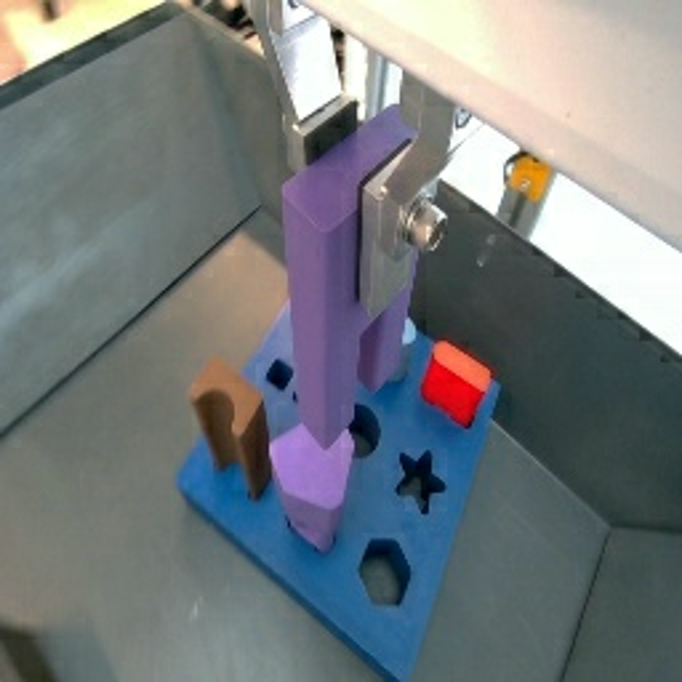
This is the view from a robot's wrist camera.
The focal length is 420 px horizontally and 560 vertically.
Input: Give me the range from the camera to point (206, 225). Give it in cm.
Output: Approximately 54 cm.
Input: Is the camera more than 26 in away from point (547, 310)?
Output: No.
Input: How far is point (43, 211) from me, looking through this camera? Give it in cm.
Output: Approximately 44 cm.
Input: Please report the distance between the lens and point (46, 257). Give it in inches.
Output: Approximately 18 in.
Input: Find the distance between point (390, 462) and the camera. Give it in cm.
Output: Approximately 38 cm.
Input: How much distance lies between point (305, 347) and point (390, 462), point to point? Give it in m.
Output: Approximately 0.24 m.
